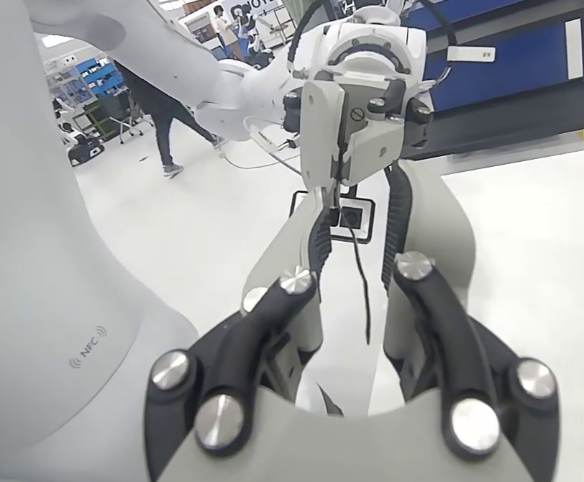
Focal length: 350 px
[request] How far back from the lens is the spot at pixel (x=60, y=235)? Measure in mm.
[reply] 320 millimeters
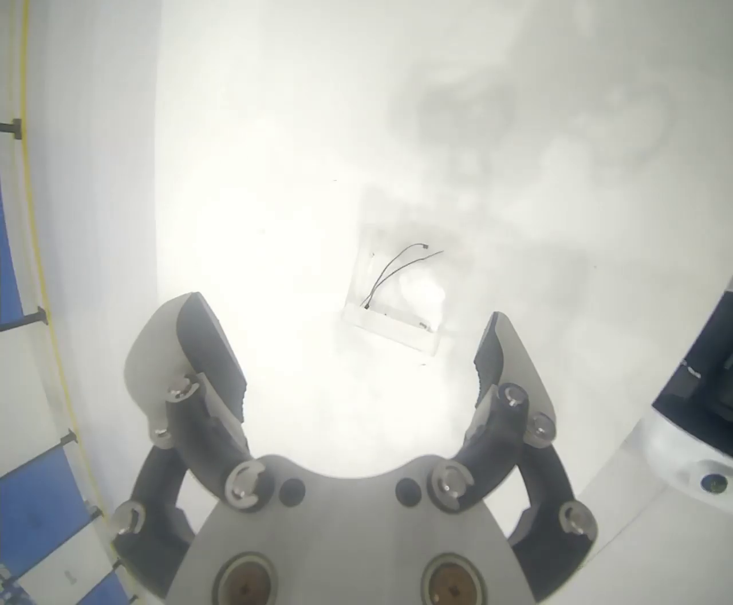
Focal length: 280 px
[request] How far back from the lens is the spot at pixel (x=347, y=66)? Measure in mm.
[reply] 238 millimeters
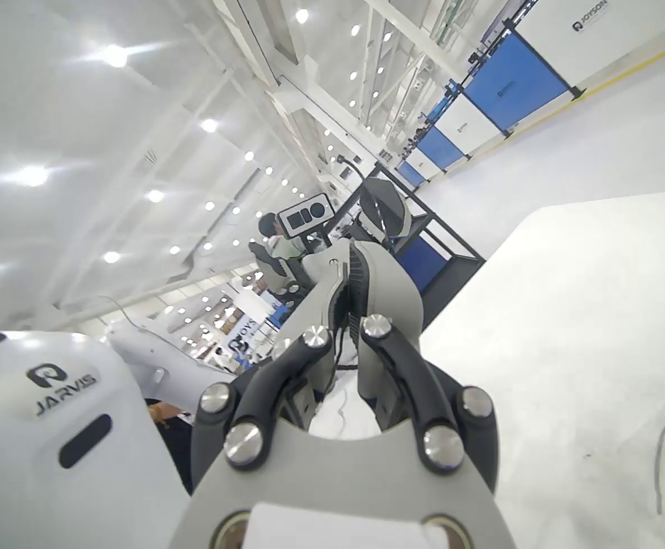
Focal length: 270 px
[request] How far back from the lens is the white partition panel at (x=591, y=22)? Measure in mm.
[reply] 1983 millimeters
